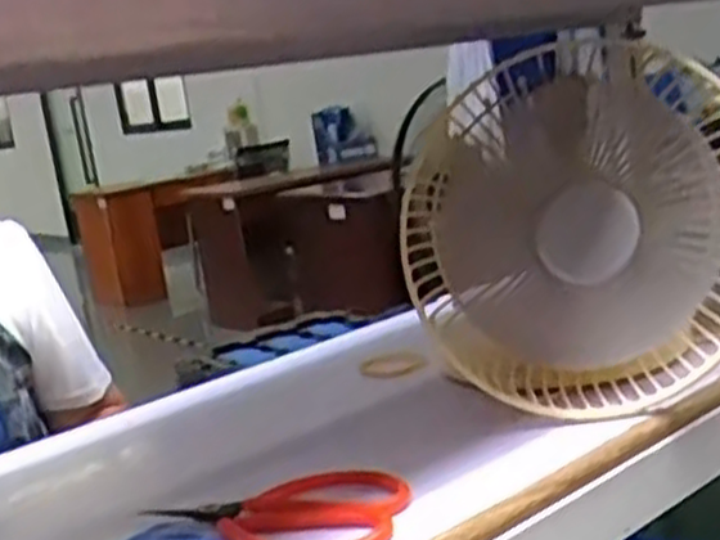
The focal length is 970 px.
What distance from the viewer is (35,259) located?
1.051m

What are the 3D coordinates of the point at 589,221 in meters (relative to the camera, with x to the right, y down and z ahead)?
(0.119, -0.025, 0.500)

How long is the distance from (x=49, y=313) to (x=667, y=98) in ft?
2.370

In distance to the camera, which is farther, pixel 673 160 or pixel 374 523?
pixel 673 160

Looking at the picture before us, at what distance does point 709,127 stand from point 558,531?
0.243 m

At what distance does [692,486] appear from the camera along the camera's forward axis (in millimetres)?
544

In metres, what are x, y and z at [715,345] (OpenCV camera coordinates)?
(0.196, 0.042, 0.529)

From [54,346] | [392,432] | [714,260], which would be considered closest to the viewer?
[714,260]

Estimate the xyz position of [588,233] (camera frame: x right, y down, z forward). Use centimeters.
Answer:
(11.9, -1.9, 50.2)

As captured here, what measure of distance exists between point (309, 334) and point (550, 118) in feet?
2.062

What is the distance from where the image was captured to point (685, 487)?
21.37 inches

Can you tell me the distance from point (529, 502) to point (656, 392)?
0.122m

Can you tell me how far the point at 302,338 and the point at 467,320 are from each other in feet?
1.891

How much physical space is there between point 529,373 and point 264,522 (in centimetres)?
19.0

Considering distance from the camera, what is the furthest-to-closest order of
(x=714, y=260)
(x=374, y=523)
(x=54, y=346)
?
(x=54, y=346)
(x=714, y=260)
(x=374, y=523)

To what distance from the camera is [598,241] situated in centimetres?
50.4

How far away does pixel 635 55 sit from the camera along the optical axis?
529mm

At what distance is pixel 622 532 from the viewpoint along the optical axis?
50.6 centimetres

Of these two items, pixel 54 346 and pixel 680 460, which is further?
pixel 54 346

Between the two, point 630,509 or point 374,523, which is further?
point 630,509

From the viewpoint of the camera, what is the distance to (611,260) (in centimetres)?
51.0

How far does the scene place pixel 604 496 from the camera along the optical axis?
0.495 metres

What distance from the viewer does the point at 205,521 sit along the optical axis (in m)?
0.455
